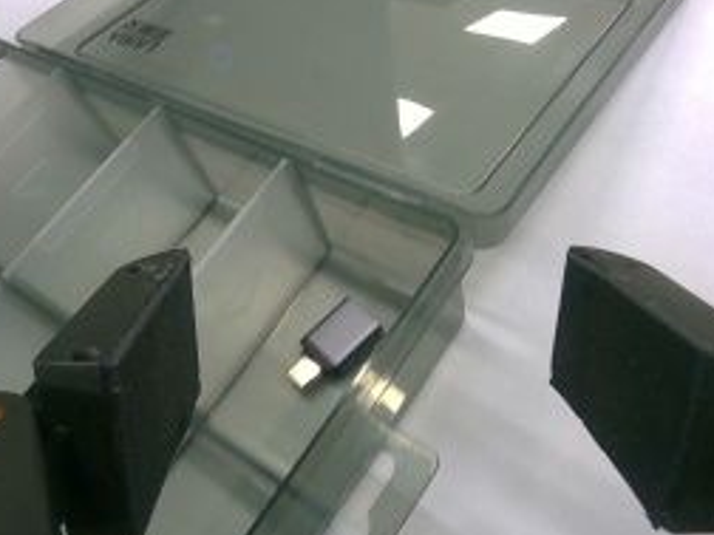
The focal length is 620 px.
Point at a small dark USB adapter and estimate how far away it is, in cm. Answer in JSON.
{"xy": [335, 343], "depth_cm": 16.1}
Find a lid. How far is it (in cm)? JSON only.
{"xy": [420, 72], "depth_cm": 21.2}
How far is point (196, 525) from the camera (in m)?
0.16
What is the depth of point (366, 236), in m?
0.17
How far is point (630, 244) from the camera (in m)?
0.16
